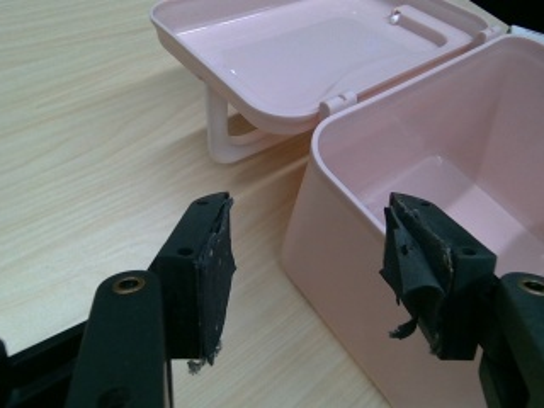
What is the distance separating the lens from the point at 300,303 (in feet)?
0.856

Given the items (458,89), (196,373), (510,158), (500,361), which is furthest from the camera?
(510,158)

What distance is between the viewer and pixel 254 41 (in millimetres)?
276

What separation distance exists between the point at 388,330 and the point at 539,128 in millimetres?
211

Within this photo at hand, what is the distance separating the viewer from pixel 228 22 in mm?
288

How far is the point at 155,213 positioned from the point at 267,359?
13.5cm

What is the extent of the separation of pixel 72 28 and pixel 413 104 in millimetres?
360

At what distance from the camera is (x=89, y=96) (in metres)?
0.341

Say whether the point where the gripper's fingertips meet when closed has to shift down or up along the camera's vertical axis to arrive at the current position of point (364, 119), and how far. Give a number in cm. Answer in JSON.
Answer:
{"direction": "up", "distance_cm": 5.5}

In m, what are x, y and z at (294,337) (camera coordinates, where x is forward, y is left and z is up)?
(0.247, -0.015, -0.090)

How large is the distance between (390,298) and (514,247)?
0.671 feet

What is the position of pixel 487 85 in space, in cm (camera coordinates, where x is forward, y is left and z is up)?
(27.9, -16.5, 9.1)

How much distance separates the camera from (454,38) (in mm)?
283

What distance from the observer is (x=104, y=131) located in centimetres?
32.0

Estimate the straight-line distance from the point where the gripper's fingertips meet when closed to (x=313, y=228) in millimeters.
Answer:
90

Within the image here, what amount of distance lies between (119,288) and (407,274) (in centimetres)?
6.2

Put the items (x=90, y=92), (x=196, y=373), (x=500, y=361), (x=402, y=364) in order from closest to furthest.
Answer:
(x=500, y=361)
(x=402, y=364)
(x=196, y=373)
(x=90, y=92)

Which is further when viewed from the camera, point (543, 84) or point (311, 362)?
point (543, 84)

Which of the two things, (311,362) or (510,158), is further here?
(510,158)

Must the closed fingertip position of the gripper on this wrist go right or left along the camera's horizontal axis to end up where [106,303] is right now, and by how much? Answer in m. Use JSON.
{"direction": "left", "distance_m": 0.041}

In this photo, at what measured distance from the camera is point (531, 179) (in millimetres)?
301

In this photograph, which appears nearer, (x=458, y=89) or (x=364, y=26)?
(x=458, y=89)

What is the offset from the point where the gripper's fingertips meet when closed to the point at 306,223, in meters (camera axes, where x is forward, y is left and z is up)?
(0.093, -0.008, -0.003)

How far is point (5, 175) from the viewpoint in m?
0.284

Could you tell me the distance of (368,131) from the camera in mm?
223

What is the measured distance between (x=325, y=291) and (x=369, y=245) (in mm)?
72

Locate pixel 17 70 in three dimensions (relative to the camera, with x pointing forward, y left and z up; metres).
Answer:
(0.346, 0.237, 0.125)
